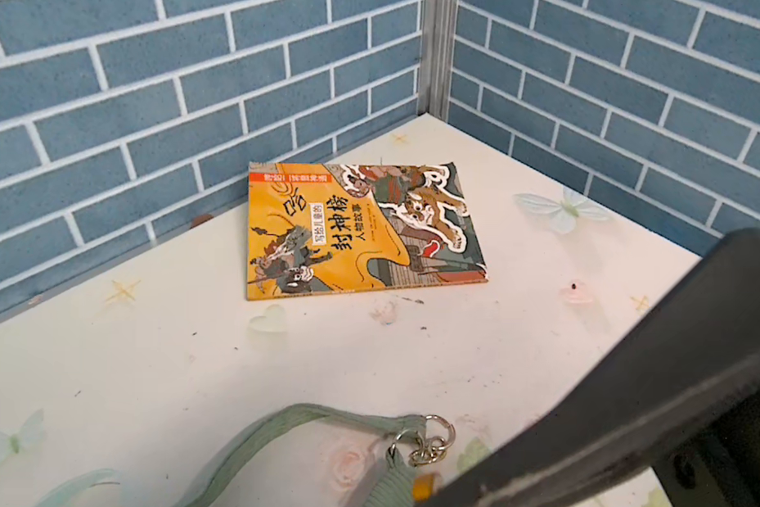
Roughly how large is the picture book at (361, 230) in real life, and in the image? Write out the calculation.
True size ≈ 22.2 cm
Edges: (249, 231), (473, 230)
Apparent size = √((473 − 249)² + (231 − 230)²) = 224 px
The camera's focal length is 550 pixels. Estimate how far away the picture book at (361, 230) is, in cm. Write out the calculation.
Depth = focal length × true size / apparent size = 550 × 22.2 / 224 = 54.5 cm
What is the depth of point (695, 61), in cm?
55.5
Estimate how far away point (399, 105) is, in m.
0.77
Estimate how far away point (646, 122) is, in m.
0.62
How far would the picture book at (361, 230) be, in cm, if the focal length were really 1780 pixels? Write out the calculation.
Depth = focal length × true size / apparent size = 1780 × 22.2 / 224 = 176.4 cm
